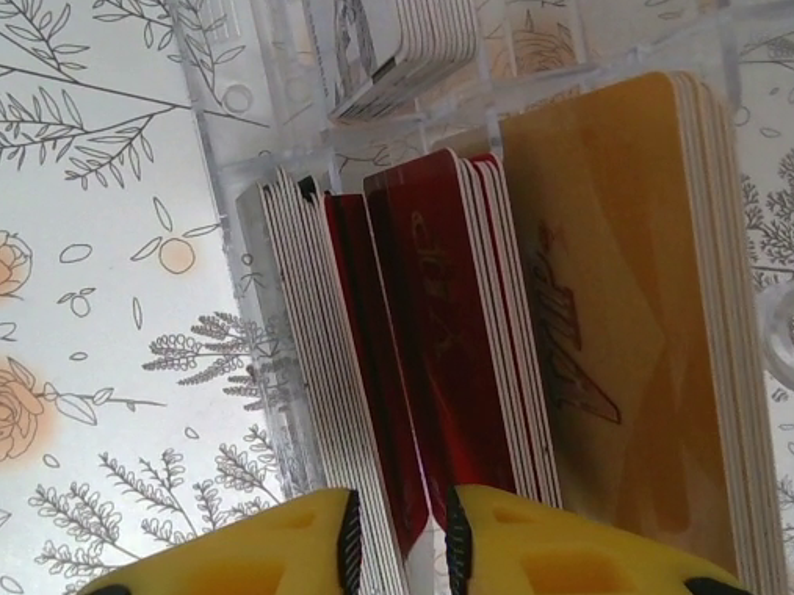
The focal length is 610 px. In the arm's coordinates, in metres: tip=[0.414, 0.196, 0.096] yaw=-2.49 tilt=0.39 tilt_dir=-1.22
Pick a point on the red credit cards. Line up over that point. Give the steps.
Red credit cards: at (437, 328)
Where the gripper would land: (387, 460)
Error right in the image ≈ 0.009 m
Error up in the image ≈ 0.026 m
Image right, in the arm's axes = (cos(yaw), sin(yaw)) = (cos(-2.49), sin(-2.49)) = (-0.795, -0.606)
Image up, in the arm's axes = (-sin(yaw), cos(yaw)) = (0.606, -0.795)
Move = error right × image right + error up × image up = 0.009 × (-0.795, -0.606) + 0.026 × (0.606, -0.795) = (0.009, -0.026) m
New position = tip + move = (0.414, 0.196) + (0.009, -0.026) = (0.423, 0.170) m
Length of the move = √(0.009² + (-0.026)²) = 0.028 m
Lined up before the move (within 0.02 m)? 0.028 ≥ 0.02, so no
